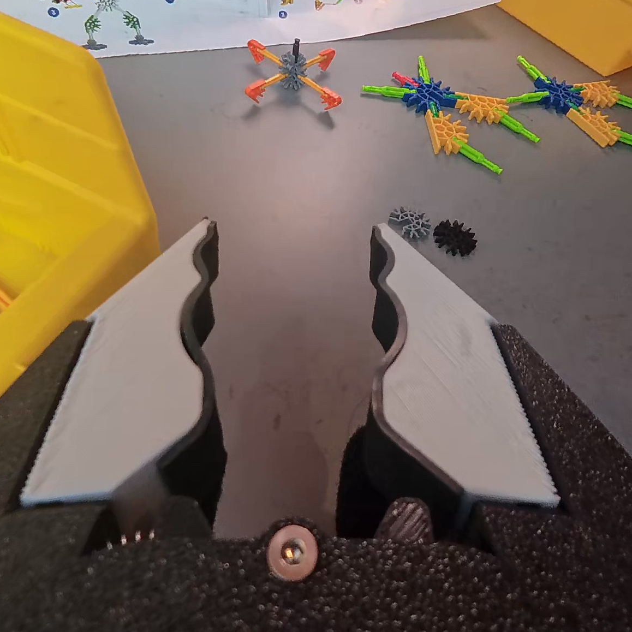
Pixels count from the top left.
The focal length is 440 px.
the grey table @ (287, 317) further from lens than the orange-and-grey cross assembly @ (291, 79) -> no
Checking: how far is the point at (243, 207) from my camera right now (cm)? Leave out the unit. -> 22.6
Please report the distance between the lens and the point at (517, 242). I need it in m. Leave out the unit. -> 0.245
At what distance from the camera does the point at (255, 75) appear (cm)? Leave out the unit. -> 28.1
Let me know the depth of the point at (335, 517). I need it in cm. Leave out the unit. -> 16.5
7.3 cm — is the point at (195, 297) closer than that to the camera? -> no
